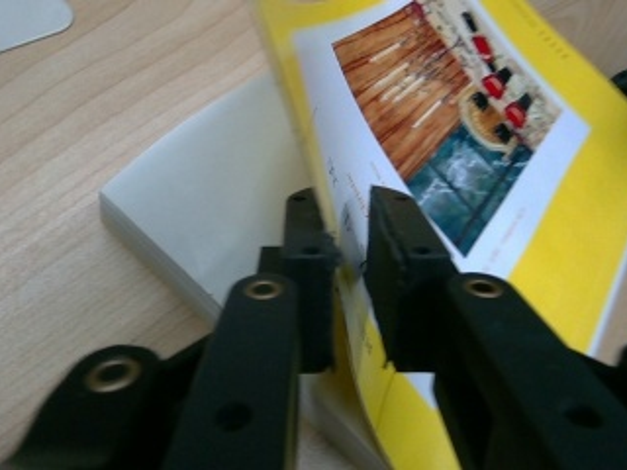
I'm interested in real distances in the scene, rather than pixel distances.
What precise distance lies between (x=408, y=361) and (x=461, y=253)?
0.264 feet

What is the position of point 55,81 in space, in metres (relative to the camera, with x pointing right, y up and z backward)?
(-0.087, 0.052, -0.144)

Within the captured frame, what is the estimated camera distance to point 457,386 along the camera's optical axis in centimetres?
7.3

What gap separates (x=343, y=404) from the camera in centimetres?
11.5

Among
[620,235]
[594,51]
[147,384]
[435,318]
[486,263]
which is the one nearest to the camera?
[147,384]

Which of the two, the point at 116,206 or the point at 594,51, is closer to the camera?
the point at 116,206

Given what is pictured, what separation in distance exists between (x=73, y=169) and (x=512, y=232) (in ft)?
0.521

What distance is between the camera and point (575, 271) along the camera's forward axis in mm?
173

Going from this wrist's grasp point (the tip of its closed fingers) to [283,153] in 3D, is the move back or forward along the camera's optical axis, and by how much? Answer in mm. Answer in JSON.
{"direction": "forward", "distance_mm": 51}

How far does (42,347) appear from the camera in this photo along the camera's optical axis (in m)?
0.111

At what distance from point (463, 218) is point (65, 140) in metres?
0.141

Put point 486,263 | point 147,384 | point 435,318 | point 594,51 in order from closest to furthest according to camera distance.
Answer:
point 147,384 < point 435,318 < point 486,263 < point 594,51

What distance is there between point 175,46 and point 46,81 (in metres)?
0.048

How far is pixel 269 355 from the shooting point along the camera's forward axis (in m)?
0.060

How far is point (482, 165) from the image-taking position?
0.175 metres

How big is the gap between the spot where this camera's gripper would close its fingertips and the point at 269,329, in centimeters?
4.8

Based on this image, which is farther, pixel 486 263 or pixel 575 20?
pixel 575 20

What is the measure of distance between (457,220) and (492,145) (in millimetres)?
44

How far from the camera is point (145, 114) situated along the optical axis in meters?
0.149

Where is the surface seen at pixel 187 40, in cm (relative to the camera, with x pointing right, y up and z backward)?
(-5.0, 7.7, -16.8)

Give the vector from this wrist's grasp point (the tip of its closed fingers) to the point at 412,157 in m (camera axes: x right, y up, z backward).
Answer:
(0.032, 0.025, -0.055)

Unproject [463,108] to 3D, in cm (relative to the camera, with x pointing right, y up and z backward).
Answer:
(6.4, 5.4, -18.2)

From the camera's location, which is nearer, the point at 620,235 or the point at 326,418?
the point at 326,418

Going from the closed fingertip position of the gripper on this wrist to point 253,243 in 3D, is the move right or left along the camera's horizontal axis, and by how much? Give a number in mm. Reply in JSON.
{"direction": "left", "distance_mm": 25}

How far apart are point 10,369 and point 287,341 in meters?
0.086

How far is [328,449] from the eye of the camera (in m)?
0.120

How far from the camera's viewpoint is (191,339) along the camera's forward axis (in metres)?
0.122
